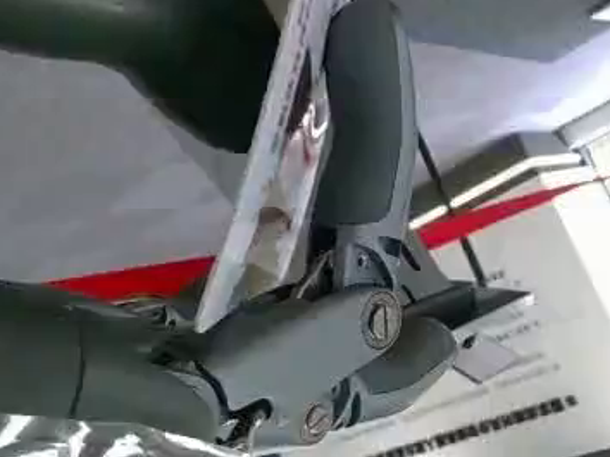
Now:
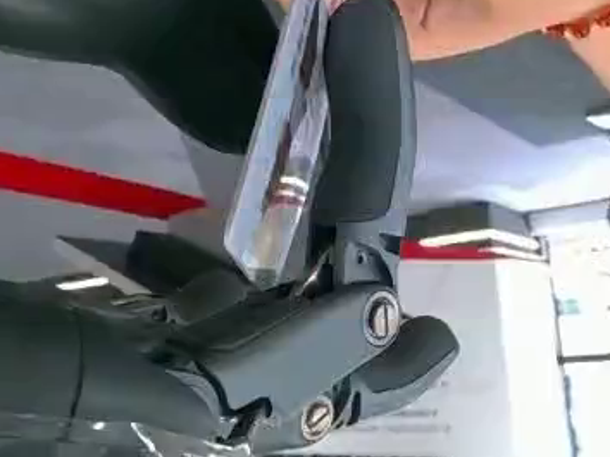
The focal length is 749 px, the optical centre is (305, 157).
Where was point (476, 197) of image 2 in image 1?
[504, 132]
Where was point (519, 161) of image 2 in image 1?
[535, 83]
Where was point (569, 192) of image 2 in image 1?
[595, 95]
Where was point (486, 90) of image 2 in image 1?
[483, 25]
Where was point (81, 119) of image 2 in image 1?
[99, 198]
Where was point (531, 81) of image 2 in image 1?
[526, 1]
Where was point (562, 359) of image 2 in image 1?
out of view
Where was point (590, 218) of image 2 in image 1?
out of view
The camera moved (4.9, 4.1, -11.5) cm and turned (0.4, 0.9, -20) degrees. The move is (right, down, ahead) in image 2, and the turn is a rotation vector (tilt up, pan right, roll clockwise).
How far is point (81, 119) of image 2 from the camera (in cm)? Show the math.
In image 1: (99, 198)
Lens distortion: small
Corrected for the turn = (99, 198) rotated by (-0.4, -0.9, 20) degrees = (84, 128)
Disparity in y = 128 - 119 = 9 px, too small to triangulate
Depth ≈ 322.6 cm
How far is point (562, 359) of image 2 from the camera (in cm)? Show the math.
In image 1: out of view, so can't triangulate
Depth ≈ 502.0 cm
